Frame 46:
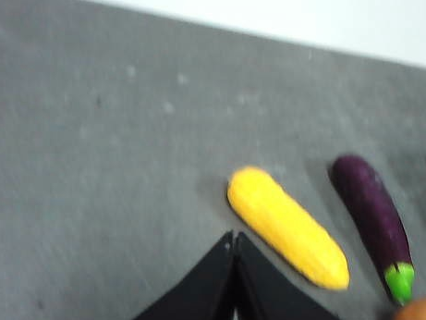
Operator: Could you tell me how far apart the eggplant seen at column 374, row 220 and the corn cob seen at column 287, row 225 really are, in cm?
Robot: 9.9 cm
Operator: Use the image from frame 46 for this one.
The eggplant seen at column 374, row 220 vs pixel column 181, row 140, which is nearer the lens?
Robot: The eggplant seen at column 374, row 220
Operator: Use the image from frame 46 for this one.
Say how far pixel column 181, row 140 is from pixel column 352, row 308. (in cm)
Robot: 23.6 cm
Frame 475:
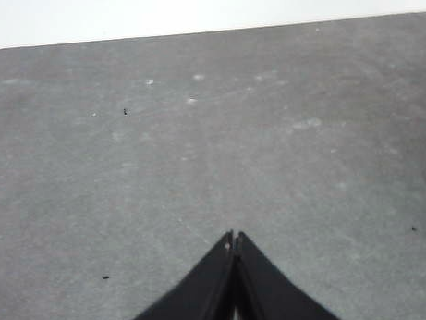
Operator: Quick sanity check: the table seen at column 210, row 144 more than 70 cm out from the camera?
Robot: Nope
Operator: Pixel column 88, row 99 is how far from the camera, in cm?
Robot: 52.3 cm
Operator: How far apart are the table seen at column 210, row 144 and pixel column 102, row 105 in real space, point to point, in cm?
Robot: 16.2 cm
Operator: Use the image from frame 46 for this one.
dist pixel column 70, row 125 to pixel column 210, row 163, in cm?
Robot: 14.6 cm
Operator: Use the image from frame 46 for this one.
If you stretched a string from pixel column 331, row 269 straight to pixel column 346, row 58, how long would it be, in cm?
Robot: 50.6 cm
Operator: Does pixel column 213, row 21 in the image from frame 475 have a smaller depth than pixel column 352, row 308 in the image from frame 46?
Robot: Nope
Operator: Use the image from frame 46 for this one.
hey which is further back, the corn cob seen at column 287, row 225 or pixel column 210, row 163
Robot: Pixel column 210, row 163
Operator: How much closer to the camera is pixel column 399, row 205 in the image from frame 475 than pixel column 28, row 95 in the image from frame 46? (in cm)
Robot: 13.2 cm
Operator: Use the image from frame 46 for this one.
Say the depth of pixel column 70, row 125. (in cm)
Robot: 43.3 cm
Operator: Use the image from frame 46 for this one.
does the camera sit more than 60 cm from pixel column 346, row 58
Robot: Yep
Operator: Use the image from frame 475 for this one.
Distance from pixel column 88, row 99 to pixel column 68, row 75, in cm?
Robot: 9.4 cm
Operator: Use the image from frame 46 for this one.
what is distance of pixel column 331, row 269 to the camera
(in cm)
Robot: 33.0 cm
